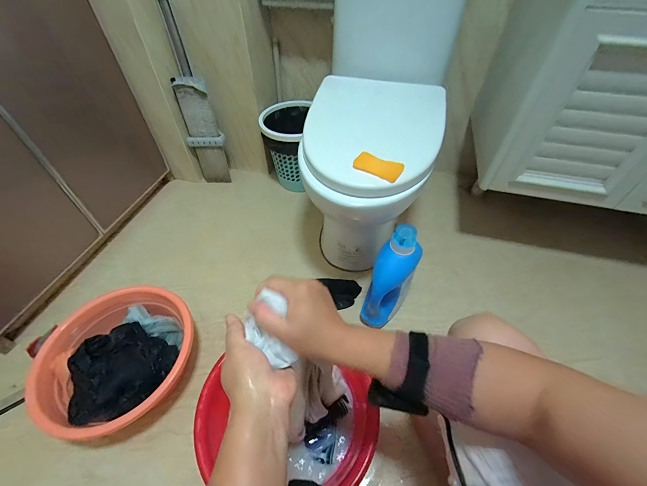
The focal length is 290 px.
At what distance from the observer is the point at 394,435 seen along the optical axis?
653 millimetres

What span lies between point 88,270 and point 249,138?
0.72m

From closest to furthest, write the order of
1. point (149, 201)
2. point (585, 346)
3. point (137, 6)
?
point (137, 6), point (585, 346), point (149, 201)

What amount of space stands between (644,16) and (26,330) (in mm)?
1560

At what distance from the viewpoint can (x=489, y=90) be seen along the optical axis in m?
0.94

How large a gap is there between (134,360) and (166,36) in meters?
0.93

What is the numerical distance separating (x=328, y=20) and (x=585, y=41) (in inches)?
29.08

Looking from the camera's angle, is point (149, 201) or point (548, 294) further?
point (149, 201)

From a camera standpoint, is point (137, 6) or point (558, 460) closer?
point (558, 460)

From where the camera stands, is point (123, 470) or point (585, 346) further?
point (585, 346)

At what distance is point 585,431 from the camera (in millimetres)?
236

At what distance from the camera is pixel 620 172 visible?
27.49 inches

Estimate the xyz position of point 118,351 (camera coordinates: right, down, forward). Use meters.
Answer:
(-0.487, 0.257, 0.689)

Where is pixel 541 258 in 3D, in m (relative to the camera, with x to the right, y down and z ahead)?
(0.759, 0.054, 1.012)

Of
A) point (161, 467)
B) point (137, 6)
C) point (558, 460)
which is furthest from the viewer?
point (137, 6)

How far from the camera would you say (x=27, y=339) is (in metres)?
0.80

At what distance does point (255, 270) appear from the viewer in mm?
957

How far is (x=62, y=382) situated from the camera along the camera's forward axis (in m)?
0.65

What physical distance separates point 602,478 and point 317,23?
4.033ft

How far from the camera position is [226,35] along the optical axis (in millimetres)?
904

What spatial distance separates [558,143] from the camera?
703 millimetres

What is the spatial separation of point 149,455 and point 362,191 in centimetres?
75.5

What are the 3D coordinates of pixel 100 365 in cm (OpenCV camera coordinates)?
(-50.7, 27.7, 65.9)
